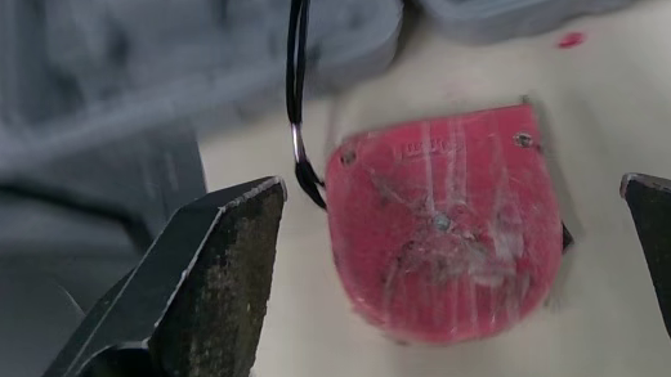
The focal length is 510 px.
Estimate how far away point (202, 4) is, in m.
0.162
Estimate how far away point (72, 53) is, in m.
0.152
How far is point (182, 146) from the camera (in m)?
0.146
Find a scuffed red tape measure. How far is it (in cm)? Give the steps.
Pixel: (444, 216)
Endpoints: (334, 250), (557, 209)
Span in the image = sqrt((557 - 334)**2 + (250 - 209)**2) = 227 px
True span ~ 5.6 cm
Distance from the camera = focal length * true span / span in the image = 510 * 5.6 / 227 = 12.6 cm
